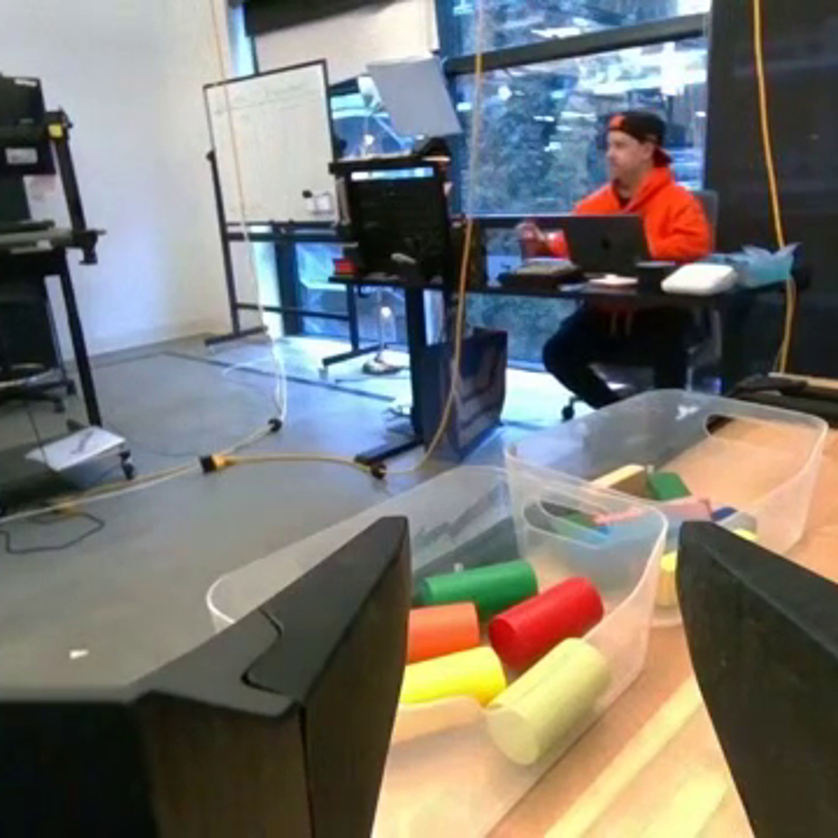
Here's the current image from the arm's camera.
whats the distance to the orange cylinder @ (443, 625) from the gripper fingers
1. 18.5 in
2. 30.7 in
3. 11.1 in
3
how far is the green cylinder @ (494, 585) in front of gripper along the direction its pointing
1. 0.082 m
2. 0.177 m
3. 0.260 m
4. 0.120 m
3
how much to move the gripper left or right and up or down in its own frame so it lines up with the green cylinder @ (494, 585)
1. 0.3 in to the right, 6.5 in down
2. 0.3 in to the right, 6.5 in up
1
